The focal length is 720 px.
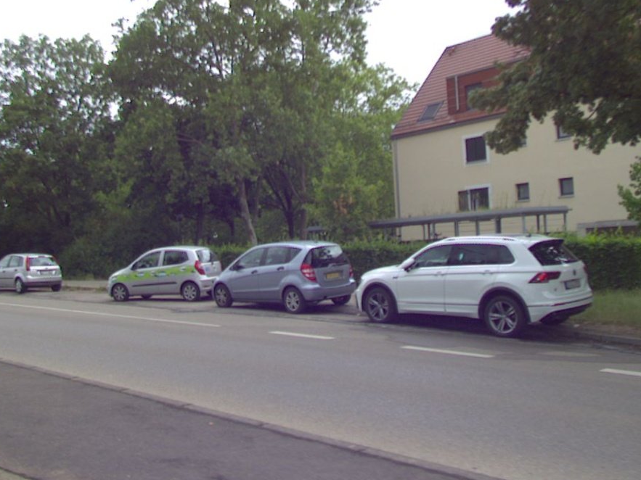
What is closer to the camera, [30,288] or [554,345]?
[554,345]

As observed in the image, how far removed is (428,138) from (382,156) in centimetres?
1381

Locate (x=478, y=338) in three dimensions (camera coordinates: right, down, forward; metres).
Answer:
(2.74, 1.69, 13.00)

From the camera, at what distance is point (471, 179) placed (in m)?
41.1

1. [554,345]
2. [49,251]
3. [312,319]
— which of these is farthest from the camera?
[49,251]

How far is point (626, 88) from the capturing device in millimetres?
13390

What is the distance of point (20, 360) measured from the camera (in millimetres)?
10140

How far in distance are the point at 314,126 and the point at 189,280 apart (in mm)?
21468

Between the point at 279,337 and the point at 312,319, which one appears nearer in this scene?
the point at 279,337

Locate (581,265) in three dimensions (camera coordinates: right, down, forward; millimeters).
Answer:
(4411, 415, 12791)

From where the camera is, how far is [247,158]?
3710 centimetres

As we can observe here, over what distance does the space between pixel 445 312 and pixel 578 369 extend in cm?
401

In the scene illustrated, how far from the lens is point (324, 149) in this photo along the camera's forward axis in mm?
40998

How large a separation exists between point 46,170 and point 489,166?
2440 cm

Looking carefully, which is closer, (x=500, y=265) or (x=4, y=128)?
(x=500, y=265)

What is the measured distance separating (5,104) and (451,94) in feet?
88.3

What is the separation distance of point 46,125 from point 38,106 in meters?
2.38

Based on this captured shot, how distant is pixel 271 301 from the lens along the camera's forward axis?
1697cm

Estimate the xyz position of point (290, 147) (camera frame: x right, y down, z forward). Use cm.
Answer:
(-158, -465, 3730)

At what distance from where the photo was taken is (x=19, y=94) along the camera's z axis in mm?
43450

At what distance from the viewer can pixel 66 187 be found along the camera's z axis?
43.8 metres

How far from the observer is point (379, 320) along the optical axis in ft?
47.2

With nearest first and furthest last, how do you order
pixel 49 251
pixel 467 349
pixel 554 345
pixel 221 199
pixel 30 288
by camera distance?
pixel 467 349, pixel 554 345, pixel 30 288, pixel 221 199, pixel 49 251
